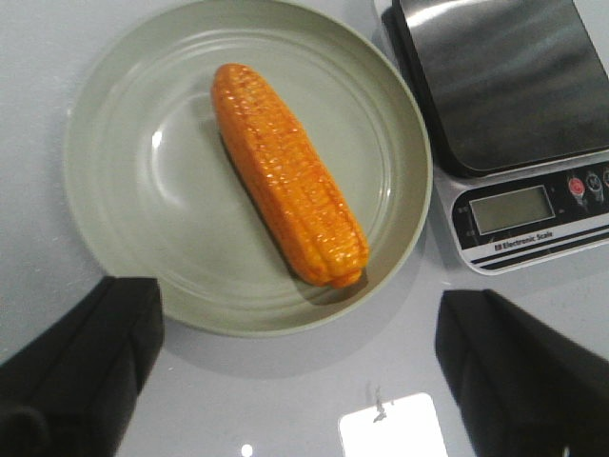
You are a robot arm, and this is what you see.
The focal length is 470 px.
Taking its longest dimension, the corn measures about 14 centimetres.
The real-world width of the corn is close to 4 centimetres.
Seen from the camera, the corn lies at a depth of 24 centimetres.
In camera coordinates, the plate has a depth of 25 centimetres.
